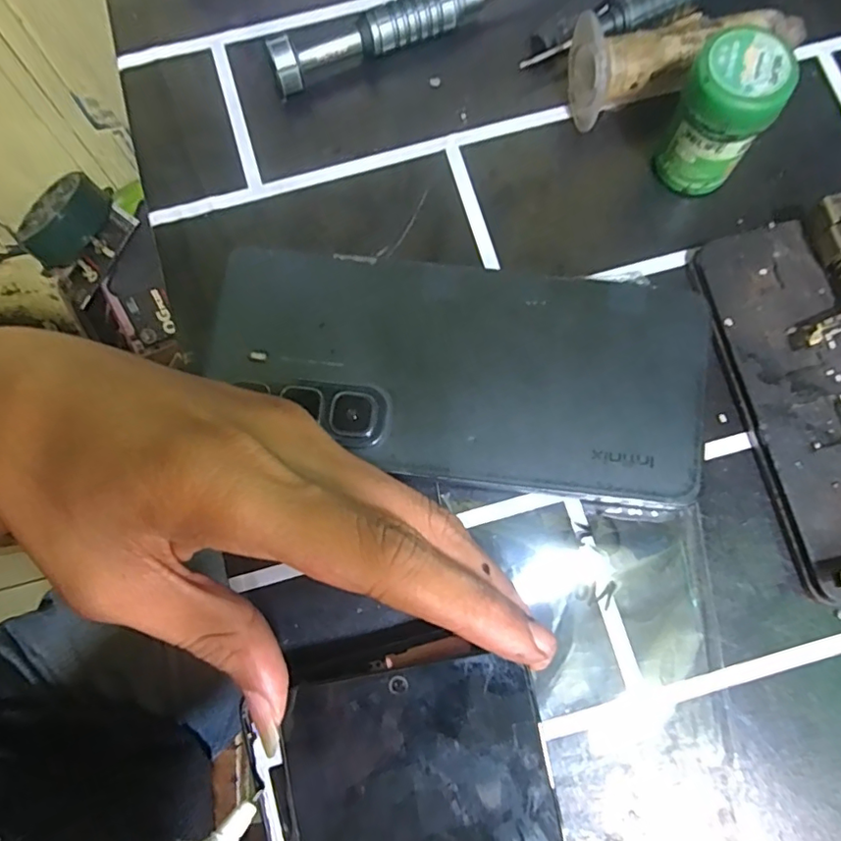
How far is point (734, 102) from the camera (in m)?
0.18
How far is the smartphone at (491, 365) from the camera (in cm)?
18.9
